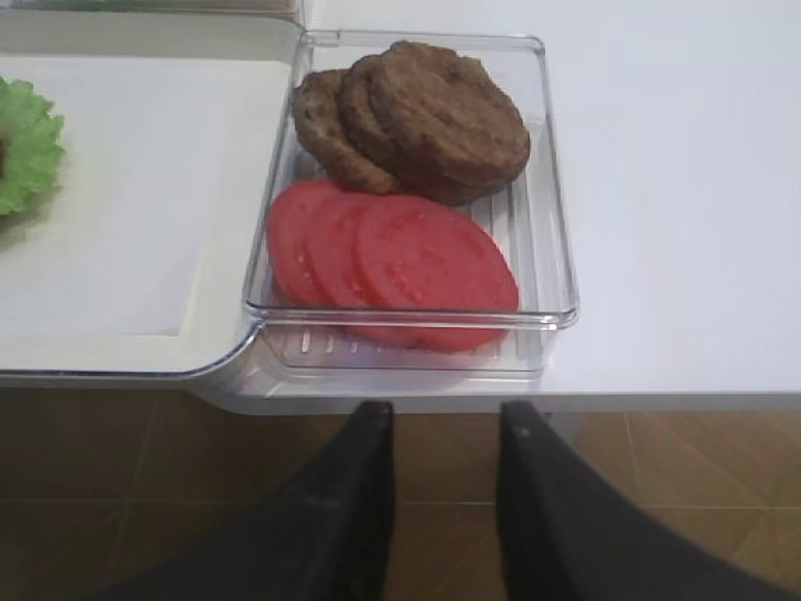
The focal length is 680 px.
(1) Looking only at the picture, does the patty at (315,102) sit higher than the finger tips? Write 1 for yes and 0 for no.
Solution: 1
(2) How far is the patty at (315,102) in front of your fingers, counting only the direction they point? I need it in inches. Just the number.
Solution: 9.4
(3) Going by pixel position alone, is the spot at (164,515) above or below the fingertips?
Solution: below
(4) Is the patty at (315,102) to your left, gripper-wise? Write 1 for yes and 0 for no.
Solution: 1
